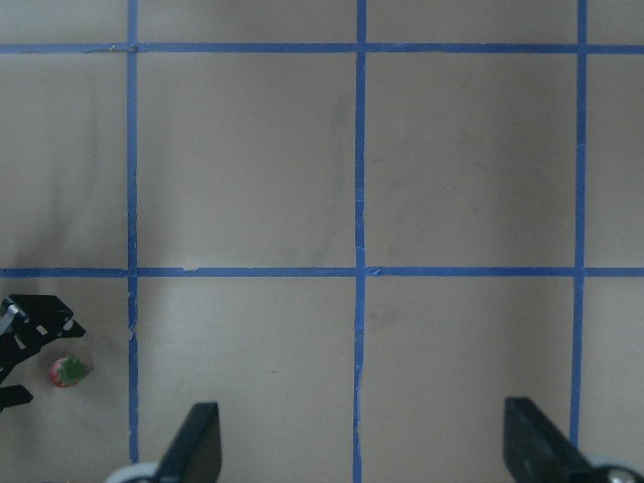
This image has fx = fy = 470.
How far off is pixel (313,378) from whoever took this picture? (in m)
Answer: 0.506 metres
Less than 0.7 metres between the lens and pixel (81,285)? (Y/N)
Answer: Y
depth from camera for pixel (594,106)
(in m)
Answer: 0.491 metres
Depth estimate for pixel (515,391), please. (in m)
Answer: 0.507 metres
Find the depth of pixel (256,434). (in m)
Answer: 0.508 metres
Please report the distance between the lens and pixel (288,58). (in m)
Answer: 0.488 metres
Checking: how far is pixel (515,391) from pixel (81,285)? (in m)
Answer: 0.482 metres
